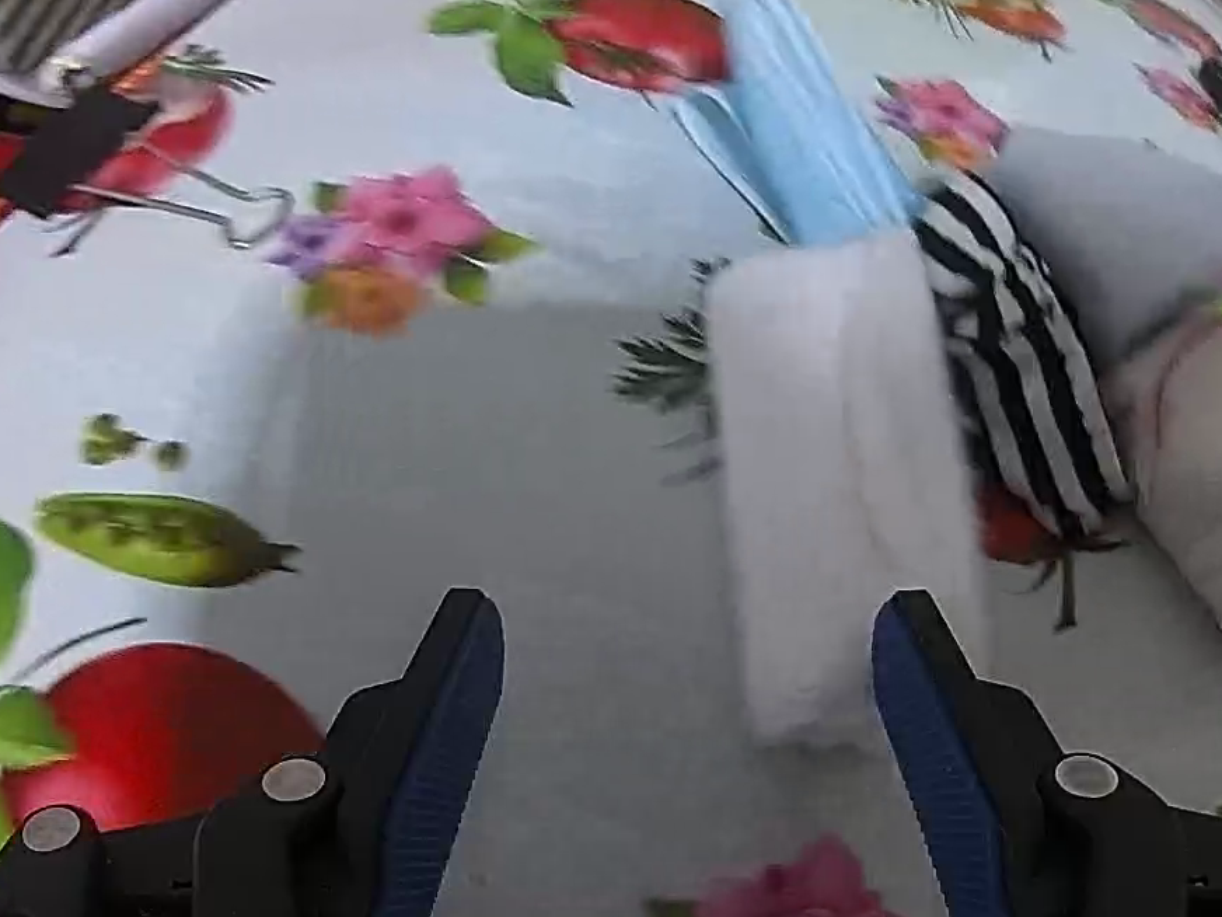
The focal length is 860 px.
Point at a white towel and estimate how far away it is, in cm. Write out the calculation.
Position in the image: (837, 421)
Endpoints: (725, 503), (967, 476)
Size in the image = sqrt((967 - 725)**2 + (503 - 476)**2) = 244 px
Actual size ~ 4.3 cm
Depth = focal length * actual size / size in the image = 860 * 4.3 / 244 = 15.2 cm
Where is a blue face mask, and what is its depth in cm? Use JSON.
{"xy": [791, 143], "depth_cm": 19.4}
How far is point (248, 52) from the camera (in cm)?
22.6
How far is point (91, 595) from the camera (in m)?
0.13
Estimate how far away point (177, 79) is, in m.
0.21
